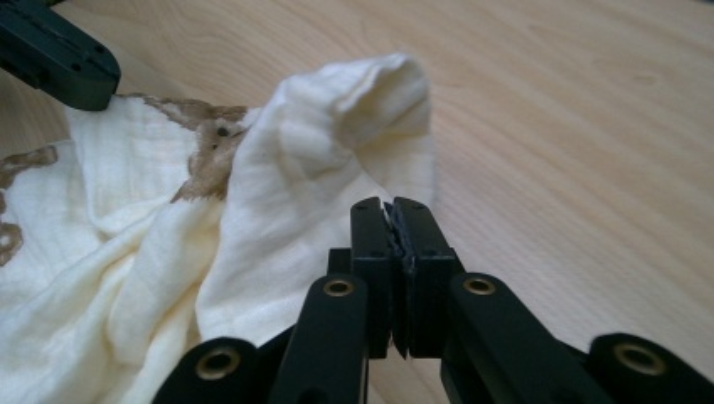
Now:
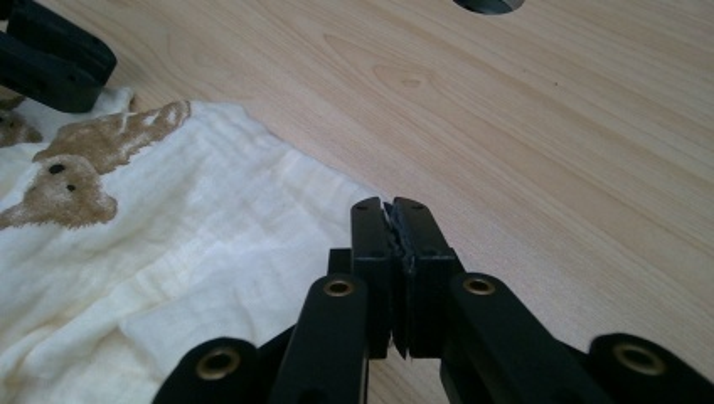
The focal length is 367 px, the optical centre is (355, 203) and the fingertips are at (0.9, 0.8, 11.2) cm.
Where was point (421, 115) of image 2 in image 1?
[664, 116]
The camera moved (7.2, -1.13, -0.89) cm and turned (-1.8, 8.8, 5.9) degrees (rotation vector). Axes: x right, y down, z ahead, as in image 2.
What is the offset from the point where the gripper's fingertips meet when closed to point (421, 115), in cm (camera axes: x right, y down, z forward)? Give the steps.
In image 1: (664, 116)
Lens distortion: small
Corrected for the turn = (664, 116) rotated by (1.8, -8.8, -5.9) degrees = (571, 88)
Shift in x = 571 - 421 = 150 px
Pixels from centre = 571 - 355 = 216 px
Depth = (focal length · move right - pixels from centre · move ahead) / shift = (367 · 7.2 - 216 · (-0.89)) / 150 = (2642.4 - (-192.24)) / 150 = 2834.64 / 150 = 18.9 cm
Right of the camera = (x - centre x) · depth / focal length = (421 - 355) · 18.9 / 367 = 3.4 cm
Down from the camera = (y - centre y) · depth / focal length = (115 - 203) · 18.9 / 367 = -4.5 cm
Offset = (right, down, depth) - fingertips = (3.4, -4.5, 18.9) - (0.9, 0.8, 11.2) = (2.5, -5.3, 7.7) cm
Would closing now pinch that exact spot? no
